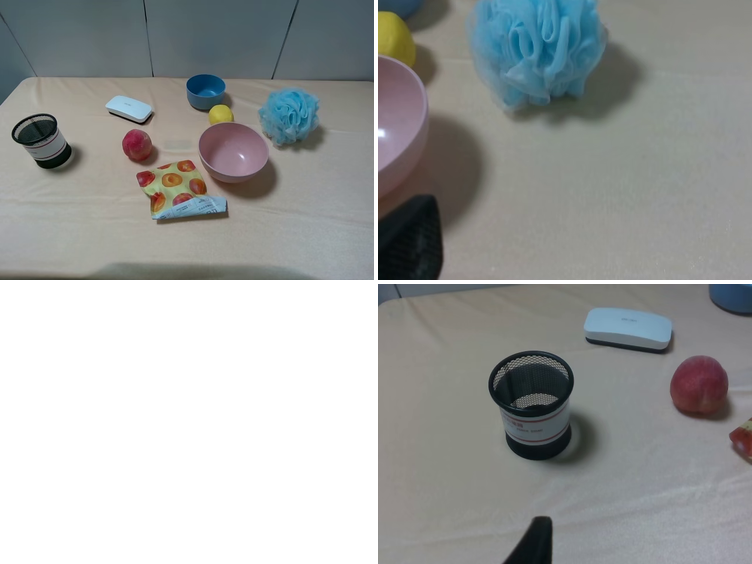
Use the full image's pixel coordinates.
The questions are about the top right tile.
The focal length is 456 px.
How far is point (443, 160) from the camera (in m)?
0.443
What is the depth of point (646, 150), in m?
0.457
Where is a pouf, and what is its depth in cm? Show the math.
Pixel: (541, 38)
Endpoints: (472, 53), (600, 20)
Apparent size = sqrt((600 - 472)**2 + (53 - 20)**2) = 132 px
Physical size ~ 12.9 cm
Distance from the camera = focal length * physical size / apparent size = 456 * 12.9 / 132 = 44.6 cm
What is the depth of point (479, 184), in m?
0.427
